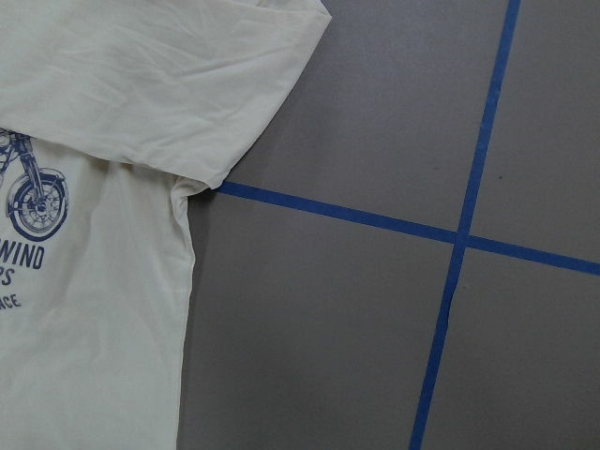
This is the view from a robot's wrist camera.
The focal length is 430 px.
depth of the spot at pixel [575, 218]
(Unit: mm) 362 mm.
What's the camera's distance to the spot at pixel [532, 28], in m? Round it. 0.36 m.
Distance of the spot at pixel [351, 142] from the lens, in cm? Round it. 35 cm.
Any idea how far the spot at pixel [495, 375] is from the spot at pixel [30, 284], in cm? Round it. 37 cm.
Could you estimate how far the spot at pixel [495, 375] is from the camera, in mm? 358 mm.
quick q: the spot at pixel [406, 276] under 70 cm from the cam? Yes.
